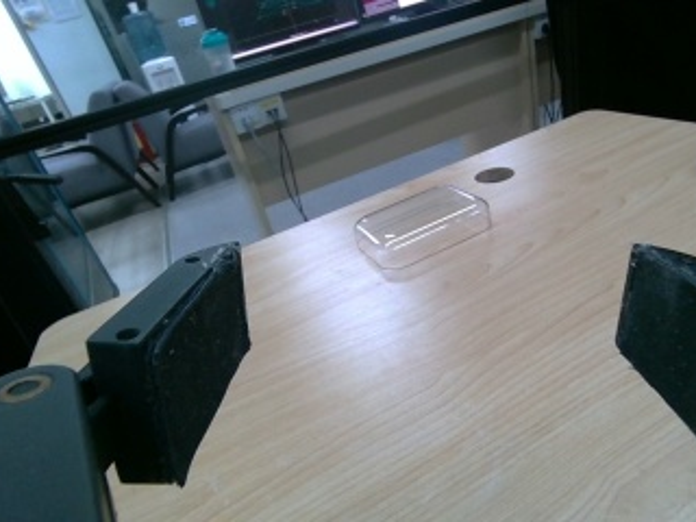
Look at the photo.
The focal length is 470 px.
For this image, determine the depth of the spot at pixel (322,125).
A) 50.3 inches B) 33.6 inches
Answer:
A) 50.3 inches
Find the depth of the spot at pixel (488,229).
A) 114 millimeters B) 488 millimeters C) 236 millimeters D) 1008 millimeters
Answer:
B) 488 millimeters
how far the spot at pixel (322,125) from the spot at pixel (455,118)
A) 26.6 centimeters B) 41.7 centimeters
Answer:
B) 41.7 centimeters
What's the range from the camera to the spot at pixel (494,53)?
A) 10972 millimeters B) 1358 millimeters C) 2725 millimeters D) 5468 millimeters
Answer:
B) 1358 millimeters
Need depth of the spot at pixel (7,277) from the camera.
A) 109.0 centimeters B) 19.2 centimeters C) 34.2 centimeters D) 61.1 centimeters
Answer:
A) 109.0 centimeters
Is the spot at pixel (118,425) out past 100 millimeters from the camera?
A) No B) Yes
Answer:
A) No
